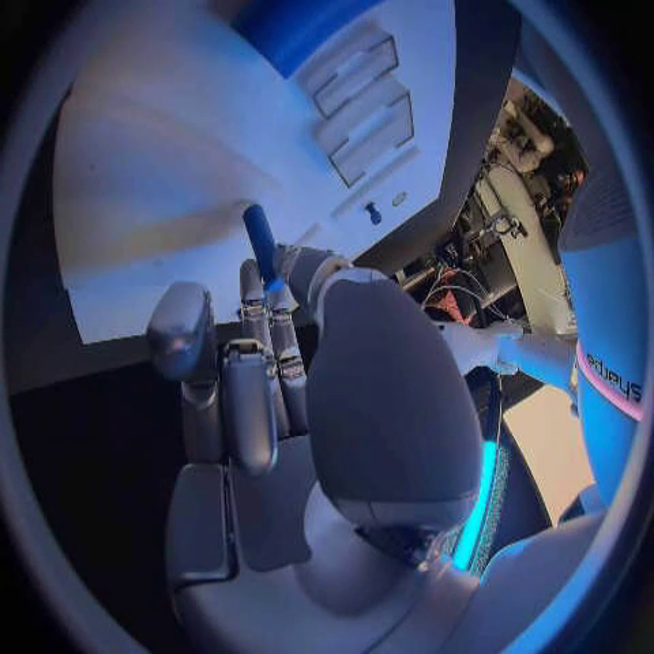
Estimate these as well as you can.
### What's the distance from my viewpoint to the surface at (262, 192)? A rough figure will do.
~12 centimeters

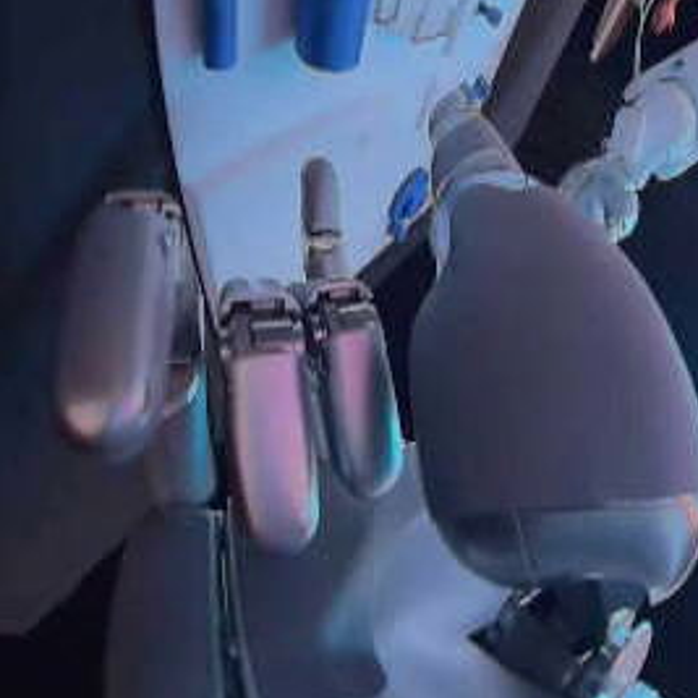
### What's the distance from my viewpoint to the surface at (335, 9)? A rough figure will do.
~11 centimeters

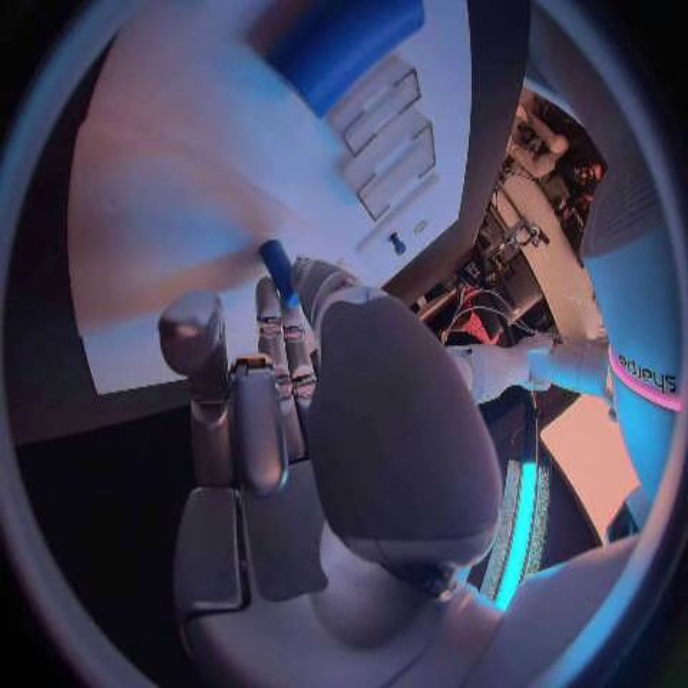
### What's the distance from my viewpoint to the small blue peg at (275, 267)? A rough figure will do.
~12 centimeters

